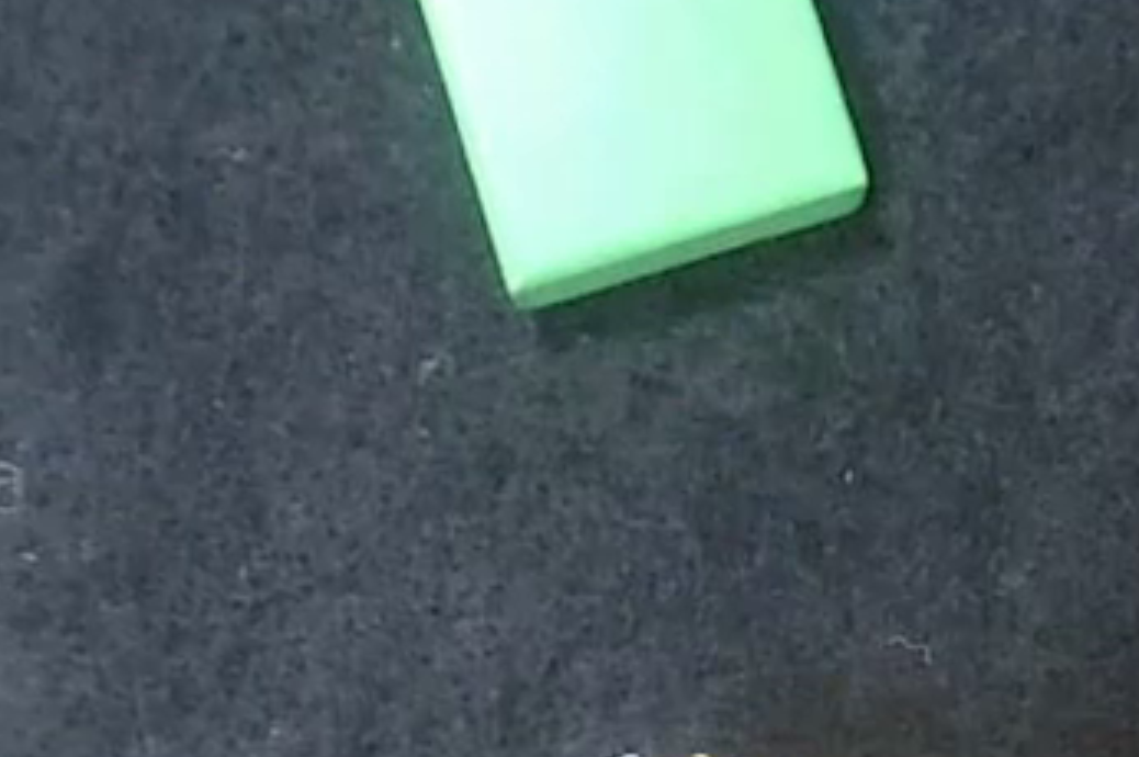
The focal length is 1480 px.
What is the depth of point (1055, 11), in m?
0.163
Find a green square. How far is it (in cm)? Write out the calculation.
Pixel: (643, 74)
Edges: (458, 129), (817, 20)
Apparent size = sqrt((817 - 458)^2 + (129 - 20)^2) = 375 px
Real size: about 3.8 cm
Distance = focal length * real size / apparent size = 1480 * 3.8 / 375 = 15.0 cm
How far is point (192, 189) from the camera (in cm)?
16.5
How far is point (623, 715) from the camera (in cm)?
15.8
